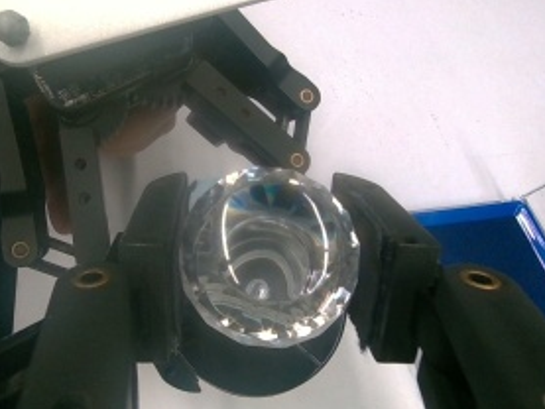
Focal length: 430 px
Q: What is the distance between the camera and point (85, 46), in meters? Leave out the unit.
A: 0.079
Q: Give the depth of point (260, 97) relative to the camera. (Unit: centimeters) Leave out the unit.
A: 14.7
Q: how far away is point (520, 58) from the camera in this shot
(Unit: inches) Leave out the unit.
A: 13.8
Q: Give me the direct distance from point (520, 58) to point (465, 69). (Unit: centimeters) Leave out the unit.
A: 5.4
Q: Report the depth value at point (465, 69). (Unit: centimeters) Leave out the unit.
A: 33.2
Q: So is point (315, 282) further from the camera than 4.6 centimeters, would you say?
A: Yes
